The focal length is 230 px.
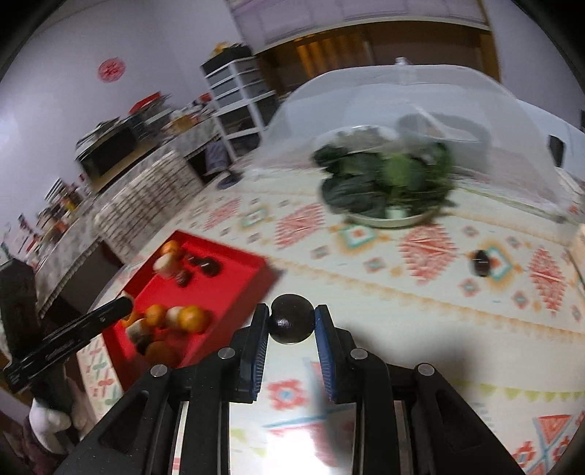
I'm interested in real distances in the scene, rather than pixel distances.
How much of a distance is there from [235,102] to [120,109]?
0.974 m

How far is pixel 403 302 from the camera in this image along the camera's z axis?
19.4 cm

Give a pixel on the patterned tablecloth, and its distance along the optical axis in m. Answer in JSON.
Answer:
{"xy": [457, 322], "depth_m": 0.157}

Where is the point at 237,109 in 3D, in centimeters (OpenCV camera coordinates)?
(-34.5, -94.9, 124.6)

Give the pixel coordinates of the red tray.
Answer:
[234,289]

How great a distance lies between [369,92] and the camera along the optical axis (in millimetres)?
358

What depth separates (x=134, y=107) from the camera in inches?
43.42

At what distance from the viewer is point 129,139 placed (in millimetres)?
970

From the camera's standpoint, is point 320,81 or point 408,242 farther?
point 320,81

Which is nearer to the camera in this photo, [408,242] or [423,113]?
[408,242]

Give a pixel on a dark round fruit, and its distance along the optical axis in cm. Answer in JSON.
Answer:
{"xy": [291, 323], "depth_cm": 11.2}

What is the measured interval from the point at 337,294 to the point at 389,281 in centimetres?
5.6

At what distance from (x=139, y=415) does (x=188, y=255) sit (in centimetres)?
31.1

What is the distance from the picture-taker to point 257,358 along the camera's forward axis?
0.256 feet

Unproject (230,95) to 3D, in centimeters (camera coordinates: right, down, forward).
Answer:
(-38.6, -103.8, 119.1)

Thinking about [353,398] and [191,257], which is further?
[191,257]

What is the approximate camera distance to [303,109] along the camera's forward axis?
0.422 m

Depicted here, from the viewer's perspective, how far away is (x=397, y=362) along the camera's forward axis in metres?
0.157

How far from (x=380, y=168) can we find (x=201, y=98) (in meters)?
1.890

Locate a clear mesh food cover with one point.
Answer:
[421,99]

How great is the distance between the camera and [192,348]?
0.743 feet
